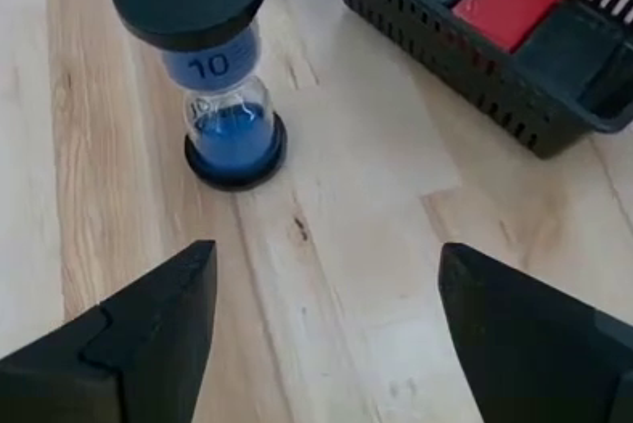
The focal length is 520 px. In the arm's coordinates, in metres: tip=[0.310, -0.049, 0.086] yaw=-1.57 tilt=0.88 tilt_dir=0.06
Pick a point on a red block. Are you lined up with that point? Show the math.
Red block: at (513, 0)
Spot straight below the gripper: (327, 356)
Offset right in the picture ≈ 0.094 m
Offset up in the picture ≈ 0.156 m
Picture right, in the arm's axes = (cos(yaw), sin(yaw)) = (cos(-1.57), sin(-1.57)) = (0.001, -1.000)
Picture up, in the arm's axes = (-sin(yaw), cos(yaw)) = (1.000, 0.001)
Move = offset right × picture right + offset up × picture up = 0.094 × (0.001, -1.000) + 0.156 × (1.000, 0.001) = (0.156, -0.094) m
Target = tip + move = (0.310, -0.049) + (0.156, -0.094) = (0.466, -0.143) m
Distance to move = √(0.156² + (-0.094)²) = 0.182 m
Lined up (within 0.02 m)? 0.182 ≥ 0.02, so no
